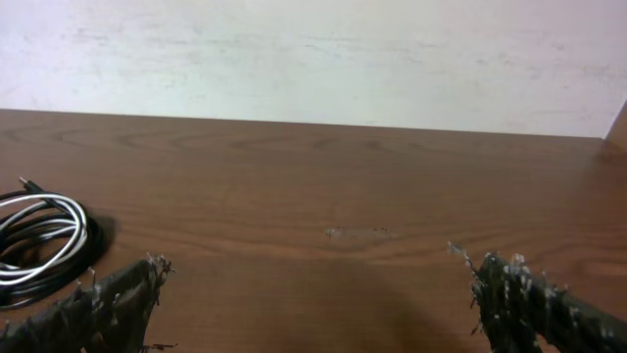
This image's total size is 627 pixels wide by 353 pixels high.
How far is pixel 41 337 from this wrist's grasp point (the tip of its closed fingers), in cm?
6.2

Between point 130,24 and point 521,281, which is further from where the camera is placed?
point 130,24

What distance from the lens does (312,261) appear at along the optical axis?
1.047ft

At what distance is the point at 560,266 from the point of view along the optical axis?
32.5 cm

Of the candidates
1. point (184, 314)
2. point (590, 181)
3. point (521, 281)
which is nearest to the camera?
point (521, 281)

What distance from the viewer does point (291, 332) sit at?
0.835 ft

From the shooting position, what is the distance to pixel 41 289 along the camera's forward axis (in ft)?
0.864

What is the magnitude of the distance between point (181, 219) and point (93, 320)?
0.315 meters

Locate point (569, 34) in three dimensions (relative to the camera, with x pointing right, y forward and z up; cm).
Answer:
(43.2, 52.4, 23.3)

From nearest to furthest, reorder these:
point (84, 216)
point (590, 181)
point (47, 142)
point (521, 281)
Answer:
1. point (521, 281)
2. point (84, 216)
3. point (590, 181)
4. point (47, 142)

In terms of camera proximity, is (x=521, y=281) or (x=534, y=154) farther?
(x=534, y=154)

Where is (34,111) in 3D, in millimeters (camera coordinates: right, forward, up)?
(-543, 619, 125)

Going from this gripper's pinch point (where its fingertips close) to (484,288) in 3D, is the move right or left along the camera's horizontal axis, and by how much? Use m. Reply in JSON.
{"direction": "right", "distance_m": 0.050}

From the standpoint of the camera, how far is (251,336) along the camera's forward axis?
250 mm

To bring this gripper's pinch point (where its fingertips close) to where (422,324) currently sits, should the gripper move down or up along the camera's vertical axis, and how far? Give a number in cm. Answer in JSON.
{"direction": "down", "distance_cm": 9.0}

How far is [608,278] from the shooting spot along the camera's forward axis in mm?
313

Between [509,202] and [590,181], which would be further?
[590,181]

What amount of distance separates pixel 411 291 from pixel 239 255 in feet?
0.560

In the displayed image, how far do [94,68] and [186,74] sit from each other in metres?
0.169

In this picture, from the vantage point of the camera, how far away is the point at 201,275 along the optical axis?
30.0 centimetres

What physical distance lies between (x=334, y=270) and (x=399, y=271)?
64mm

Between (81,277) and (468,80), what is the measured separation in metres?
0.627

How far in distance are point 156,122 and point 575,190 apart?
69.5cm

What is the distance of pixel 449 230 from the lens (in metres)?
0.366

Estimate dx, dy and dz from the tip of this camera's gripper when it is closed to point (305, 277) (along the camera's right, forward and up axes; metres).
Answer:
(-0.005, 0.208, -0.063)

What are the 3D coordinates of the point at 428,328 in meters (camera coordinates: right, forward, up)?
(0.098, 0.261, -0.128)

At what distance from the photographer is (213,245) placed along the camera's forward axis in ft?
1.091
